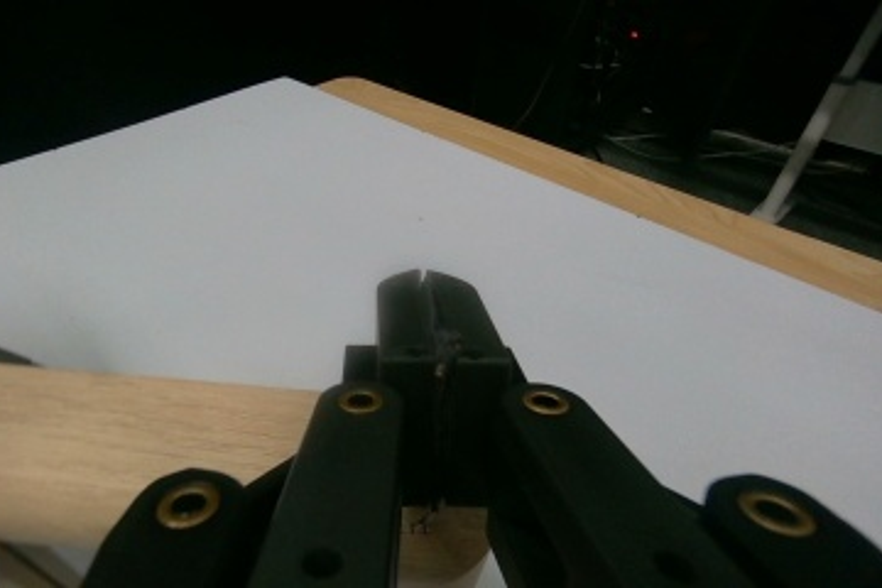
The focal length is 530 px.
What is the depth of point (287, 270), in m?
0.328
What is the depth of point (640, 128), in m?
1.835
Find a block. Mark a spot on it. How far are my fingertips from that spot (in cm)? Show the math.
Where the fingertips would meet: at (411, 324), depth: about 11.2 cm
Block: at (82, 442), depth: about 8.3 cm
Ahead = object depth - fingertip depth = 8.3 - 11.2 = -2.9 cm
Right of the fingertips: about -5.4 cm
Down from the fingertips: about 1.7 cm
Distance = sqrt(ahead^2 + right^2 + down^2) = sqrt((-2.9)^2 + (-5.4)^2 + 1.7^2) = 6.4 cm
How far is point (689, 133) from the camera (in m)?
1.524
